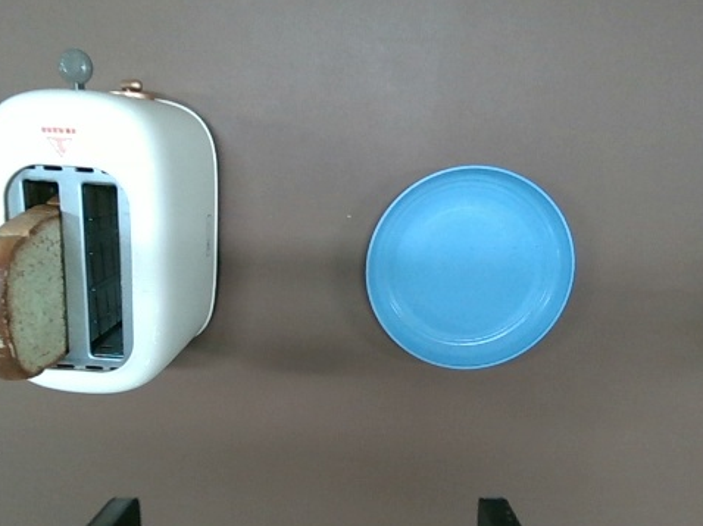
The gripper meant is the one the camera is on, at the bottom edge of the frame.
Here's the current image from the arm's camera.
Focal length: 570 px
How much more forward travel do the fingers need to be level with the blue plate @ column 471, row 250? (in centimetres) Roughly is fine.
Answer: Still 40 centimetres.
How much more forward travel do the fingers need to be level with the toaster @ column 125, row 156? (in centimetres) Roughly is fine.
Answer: Still 24 centimetres.
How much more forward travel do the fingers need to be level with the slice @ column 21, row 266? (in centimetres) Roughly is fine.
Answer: Still 20 centimetres.
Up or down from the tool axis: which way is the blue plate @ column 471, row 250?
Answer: For pointing at the blue plate @ column 471, row 250, the required vertical shift in the gripper's own frame is up.
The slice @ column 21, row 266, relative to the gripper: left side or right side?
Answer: My answer: left.
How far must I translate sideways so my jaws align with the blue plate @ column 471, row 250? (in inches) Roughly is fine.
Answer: 5 inches to the right to line up with the blue plate @ column 471, row 250.
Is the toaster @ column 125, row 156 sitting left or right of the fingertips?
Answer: Pretty sure it's left.
